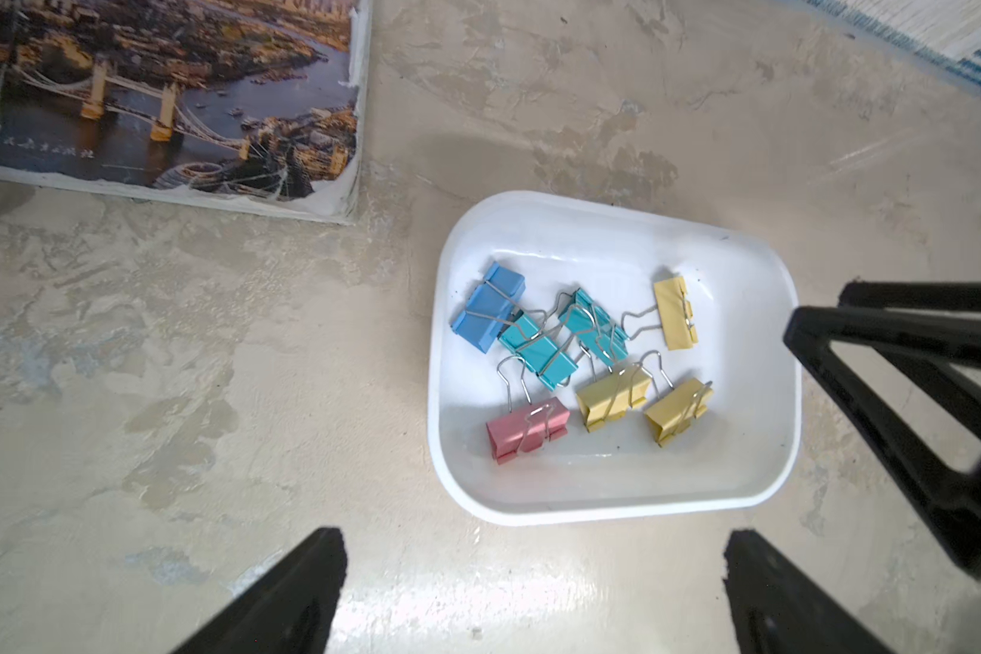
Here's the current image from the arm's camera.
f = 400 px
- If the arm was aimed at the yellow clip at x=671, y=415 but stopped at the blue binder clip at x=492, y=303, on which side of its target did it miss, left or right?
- Left.
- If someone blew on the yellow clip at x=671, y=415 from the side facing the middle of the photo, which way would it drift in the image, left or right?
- Right.
